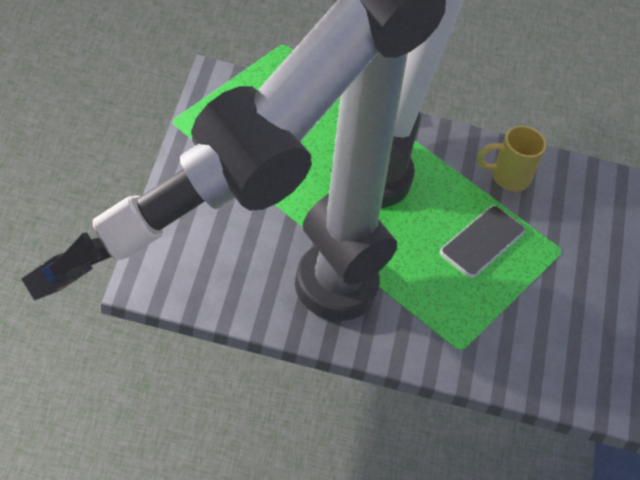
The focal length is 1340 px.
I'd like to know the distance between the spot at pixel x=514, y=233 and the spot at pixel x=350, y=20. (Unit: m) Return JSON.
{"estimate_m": 0.73}
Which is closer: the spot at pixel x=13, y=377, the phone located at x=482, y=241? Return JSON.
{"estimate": "phone located at x=482, y=241"}
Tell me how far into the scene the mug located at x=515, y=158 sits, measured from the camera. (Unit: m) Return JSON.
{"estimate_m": 2.11}
